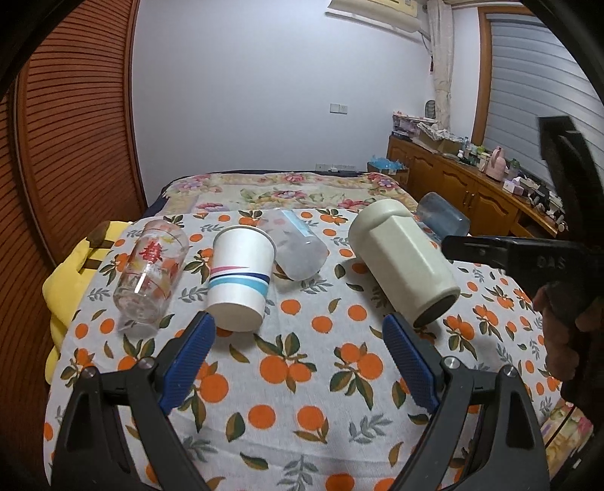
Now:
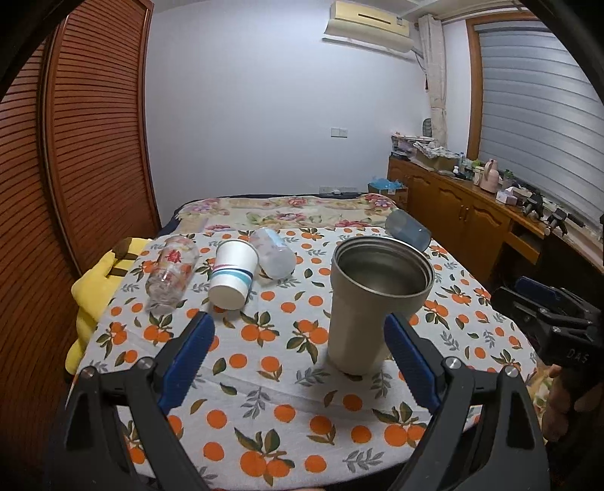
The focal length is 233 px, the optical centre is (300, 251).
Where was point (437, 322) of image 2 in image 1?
[490, 333]
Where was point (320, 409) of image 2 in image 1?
[387, 471]
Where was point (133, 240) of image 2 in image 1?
[111, 224]
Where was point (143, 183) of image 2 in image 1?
[127, 159]
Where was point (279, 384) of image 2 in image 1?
[327, 447]
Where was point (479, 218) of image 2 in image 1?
[485, 206]
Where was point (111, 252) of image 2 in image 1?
[86, 240]
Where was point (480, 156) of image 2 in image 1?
[485, 143]
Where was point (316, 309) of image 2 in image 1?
[360, 326]
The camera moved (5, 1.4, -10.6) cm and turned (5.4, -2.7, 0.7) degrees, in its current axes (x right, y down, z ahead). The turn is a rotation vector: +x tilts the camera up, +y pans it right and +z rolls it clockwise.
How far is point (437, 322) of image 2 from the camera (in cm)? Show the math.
In image 1: (490, 333)
Lens distortion: too large to triangulate
Depth ~ 29.1 cm
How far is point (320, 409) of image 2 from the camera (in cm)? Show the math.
In image 1: (387, 471)
Lens distortion: too large to triangulate
Depth ~ 19.1 cm
